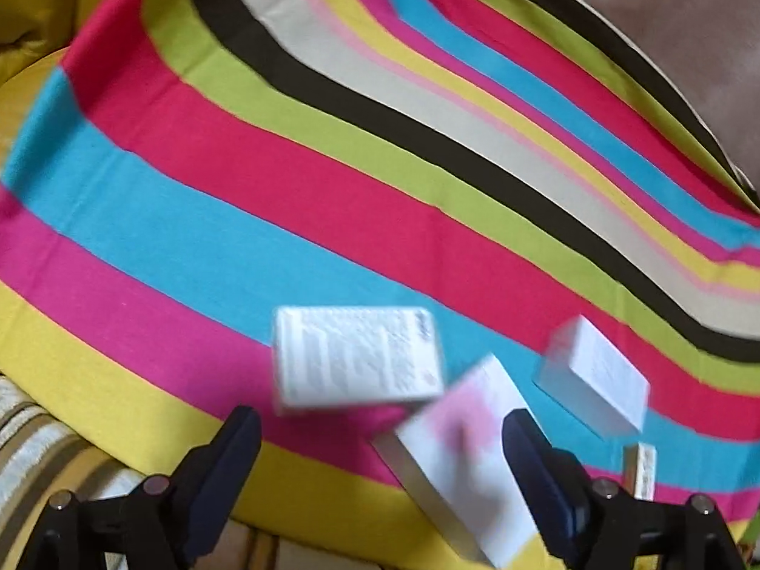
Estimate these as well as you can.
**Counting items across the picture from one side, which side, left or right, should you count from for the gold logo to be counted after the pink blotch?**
left

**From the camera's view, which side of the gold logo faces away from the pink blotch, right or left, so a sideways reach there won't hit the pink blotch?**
right

